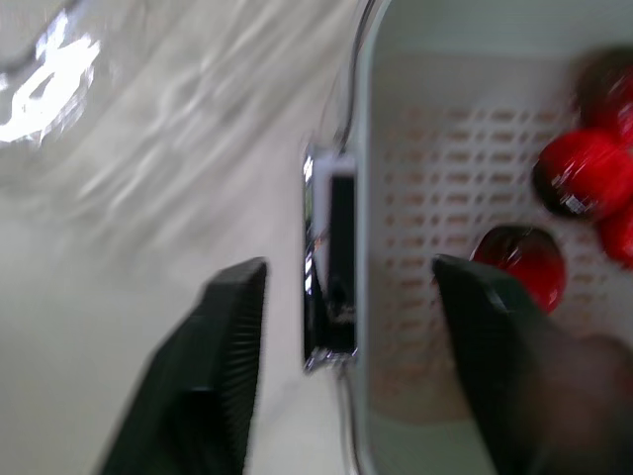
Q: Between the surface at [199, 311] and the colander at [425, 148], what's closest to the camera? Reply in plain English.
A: The surface at [199, 311], I think.
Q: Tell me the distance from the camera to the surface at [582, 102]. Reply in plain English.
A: I'd estimate 0.148m.
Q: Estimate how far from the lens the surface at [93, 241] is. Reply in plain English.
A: Roughly 0.147m.
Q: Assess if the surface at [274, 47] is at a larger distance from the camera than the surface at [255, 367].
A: yes
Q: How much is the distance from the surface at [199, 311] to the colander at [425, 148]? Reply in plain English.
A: Just about 0.111m.
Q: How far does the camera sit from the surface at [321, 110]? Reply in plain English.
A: 0.153m, roughly.
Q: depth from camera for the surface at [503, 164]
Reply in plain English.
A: Estimated at 0.155m.
